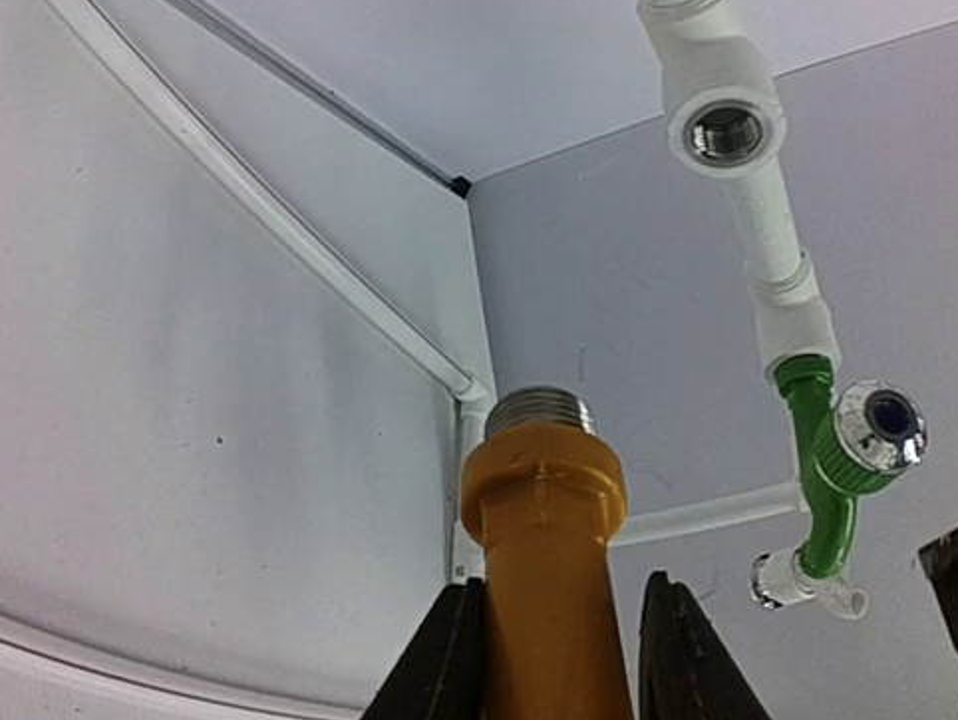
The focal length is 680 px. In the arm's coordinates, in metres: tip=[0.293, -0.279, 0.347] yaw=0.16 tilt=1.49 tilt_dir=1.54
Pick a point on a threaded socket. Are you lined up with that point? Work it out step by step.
Threaded socket: pixel (537, 404)
Going straight down, the gripper lands at: (574, 606)
Gap right in the picture ≈ -0.010 m
Gap up in the picture ≈ 0.034 m
Picture right, in the arm's axes = (cos(yaw), sin(yaw)) = (cos(0.16), sin(0.16)) = (0.987, 0.159)
Picture up, in the arm's axes = (-sin(yaw), cos(yaw)) = (-0.159, 0.987)
Move = gap right · picture right + gap up · picture up = -0.010 · (0.987, 0.159) + 0.034 · (-0.159, 0.987) = (-0.015, 0.032) m
Goal = tip + move = (0.293, -0.279) + (-0.015, 0.032) = (0.278, -0.247) m
Distance to move = √((-0.015)² + 0.032²) = 0.035 m
Lined up (within 0.02 m)? 0.035 ≥ 0.02, so no
